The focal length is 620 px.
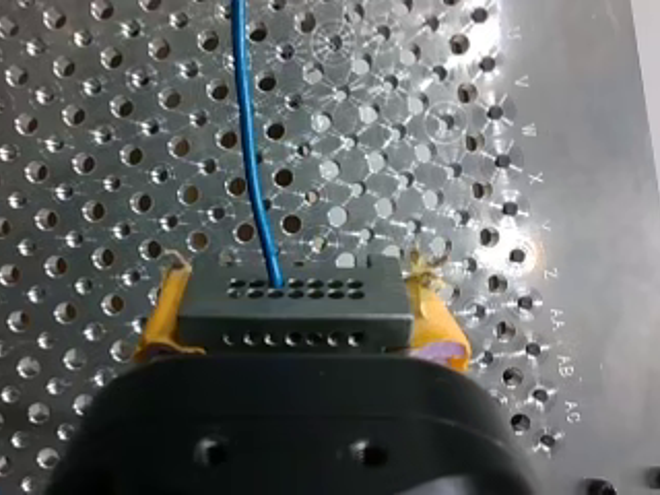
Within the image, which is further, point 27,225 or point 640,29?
point 640,29

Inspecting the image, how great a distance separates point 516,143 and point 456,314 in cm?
7.6

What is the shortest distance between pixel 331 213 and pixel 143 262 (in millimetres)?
82

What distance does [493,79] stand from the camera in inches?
10.37

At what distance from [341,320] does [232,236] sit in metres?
0.159

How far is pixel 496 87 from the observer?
0.264 meters

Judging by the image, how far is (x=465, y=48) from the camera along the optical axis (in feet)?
0.861

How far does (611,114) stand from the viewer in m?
0.267

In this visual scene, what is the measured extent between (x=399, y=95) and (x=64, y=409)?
19.4 centimetres

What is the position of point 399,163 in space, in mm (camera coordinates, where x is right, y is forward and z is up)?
(29, 262, 35)

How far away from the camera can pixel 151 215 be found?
0.257 m

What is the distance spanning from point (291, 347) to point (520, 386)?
0.187m

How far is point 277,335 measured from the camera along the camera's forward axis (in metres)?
0.108

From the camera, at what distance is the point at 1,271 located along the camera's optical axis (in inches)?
10.02

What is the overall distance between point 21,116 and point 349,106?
0.137 meters

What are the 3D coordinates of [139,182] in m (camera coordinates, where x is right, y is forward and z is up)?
(-0.080, 0.256, 0.027)

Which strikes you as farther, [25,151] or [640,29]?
[640,29]

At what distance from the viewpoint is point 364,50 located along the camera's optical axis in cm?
26.0

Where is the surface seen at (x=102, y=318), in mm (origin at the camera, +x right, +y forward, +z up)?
(-97, 257, -30)

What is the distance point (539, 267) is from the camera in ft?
0.877
